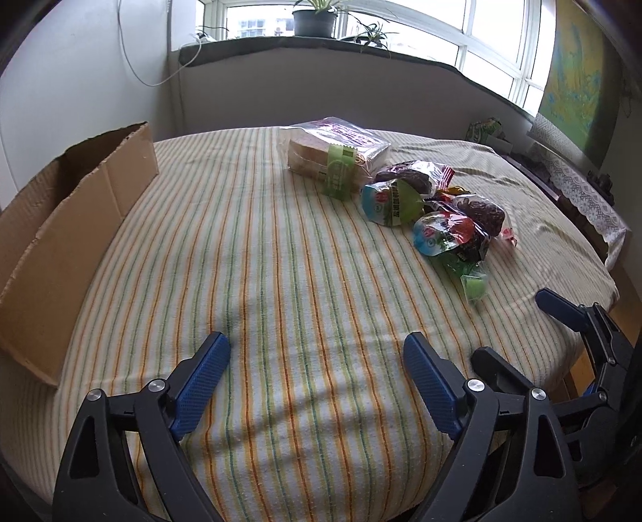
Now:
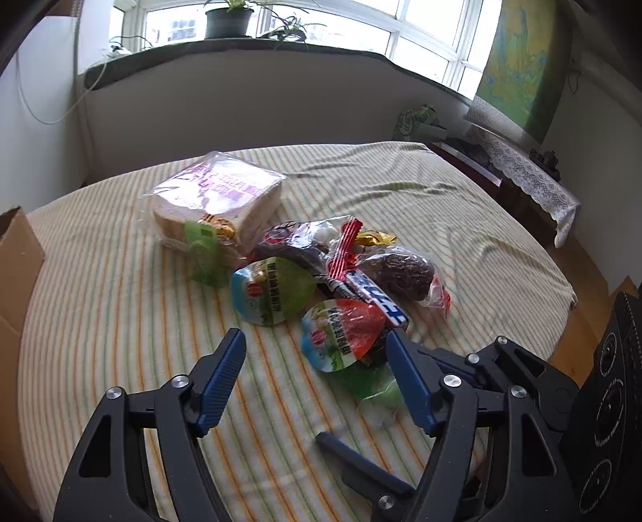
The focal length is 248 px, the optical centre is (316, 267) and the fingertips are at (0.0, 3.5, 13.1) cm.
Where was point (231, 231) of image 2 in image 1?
[363, 159]
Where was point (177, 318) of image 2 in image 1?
[311, 212]
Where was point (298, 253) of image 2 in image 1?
[414, 176]
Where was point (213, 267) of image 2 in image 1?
[345, 182]
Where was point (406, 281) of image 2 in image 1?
[485, 217]
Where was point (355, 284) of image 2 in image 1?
[452, 208]
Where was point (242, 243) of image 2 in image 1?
[369, 170]
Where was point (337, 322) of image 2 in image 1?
[443, 222]
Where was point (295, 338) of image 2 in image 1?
[408, 237]
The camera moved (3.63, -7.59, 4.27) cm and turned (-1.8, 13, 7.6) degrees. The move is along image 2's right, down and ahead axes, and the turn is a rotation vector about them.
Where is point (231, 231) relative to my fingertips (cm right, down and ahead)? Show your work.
Match in image 1: (363, 159)
Lens distortion: too large to triangulate
Estimated depth: about 15.0 cm
Right of the camera: about -5.4 cm
Down from the camera: about -2.3 cm
From the fingertips = (right, down, depth) - fingertips = (-5.4, -2.3, 15.0) - (0.0, 3.5, 13.1) = (-5.4, -5.8, 1.9) cm
Would the fingertips close on that exact spot? no
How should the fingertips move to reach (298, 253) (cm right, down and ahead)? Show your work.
Match in image 1: (414, 176)
Lens distortion: too large to triangulate
Estimated depth: about 14.3 cm
Right of the camera = (x - centre x) * depth / focal length = (298 - 316) * 14.3 / 248 = -1.0 cm
Down from the camera = (y - centre y) * depth / focal length = (253 - 267) * 14.3 / 248 = -0.8 cm
From the fingertips = (right, down, depth) - fingertips = (-1.0, -0.8, 14.3) - (0.0, 3.5, 13.1) = (-1.0, -4.3, 1.2) cm
Would the fingertips close on that exact spot? no
